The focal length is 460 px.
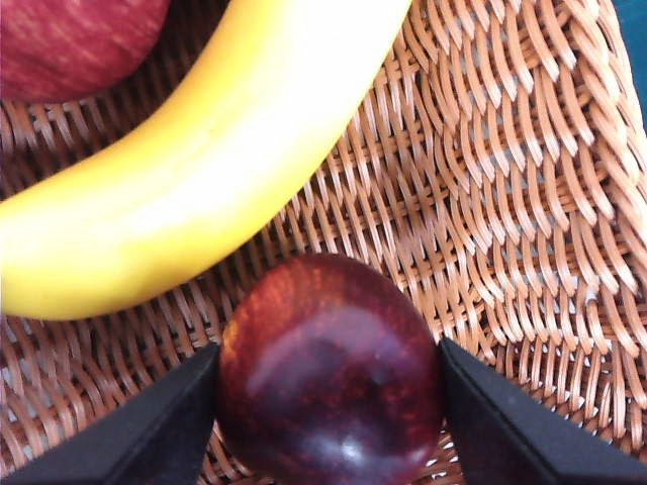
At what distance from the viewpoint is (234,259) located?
0.505 ft

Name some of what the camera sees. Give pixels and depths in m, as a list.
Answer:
- brown wicker basket [505,202]: 0.144 m

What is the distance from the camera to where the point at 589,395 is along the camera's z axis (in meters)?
0.14

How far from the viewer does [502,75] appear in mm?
132

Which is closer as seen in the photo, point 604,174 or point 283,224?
point 604,174

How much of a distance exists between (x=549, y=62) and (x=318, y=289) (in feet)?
0.28

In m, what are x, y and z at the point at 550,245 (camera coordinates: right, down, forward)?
(0.066, 0.001, 0.139)

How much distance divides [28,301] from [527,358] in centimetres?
14.8

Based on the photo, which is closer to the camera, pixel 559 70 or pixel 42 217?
pixel 42 217

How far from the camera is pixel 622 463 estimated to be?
0.07 metres

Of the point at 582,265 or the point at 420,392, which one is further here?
the point at 582,265

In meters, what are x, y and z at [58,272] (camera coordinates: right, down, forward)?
(-0.061, 0.007, 0.103)

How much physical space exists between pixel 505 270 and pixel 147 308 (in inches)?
4.73

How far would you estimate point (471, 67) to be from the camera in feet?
0.46

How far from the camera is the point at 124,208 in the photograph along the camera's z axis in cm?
10.5

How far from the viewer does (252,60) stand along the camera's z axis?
112 millimetres

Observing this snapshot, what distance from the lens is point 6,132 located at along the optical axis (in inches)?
5.27

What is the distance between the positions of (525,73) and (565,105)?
0.57 inches
